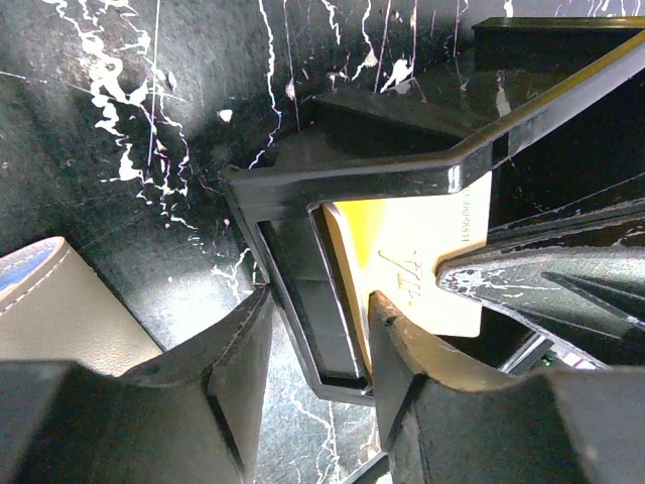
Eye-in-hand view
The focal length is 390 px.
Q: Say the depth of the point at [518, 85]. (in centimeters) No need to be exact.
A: The depth is 13 cm.
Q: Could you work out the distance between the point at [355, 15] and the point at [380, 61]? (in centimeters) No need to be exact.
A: Just about 2 cm.
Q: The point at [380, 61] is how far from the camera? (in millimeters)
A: The camera is 163 mm from the point at [380, 61].
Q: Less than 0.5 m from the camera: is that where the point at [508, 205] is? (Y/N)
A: Y.
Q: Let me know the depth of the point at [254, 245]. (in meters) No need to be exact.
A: 0.13 m from the camera.
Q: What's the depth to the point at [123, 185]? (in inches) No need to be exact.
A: It's about 5 in away.
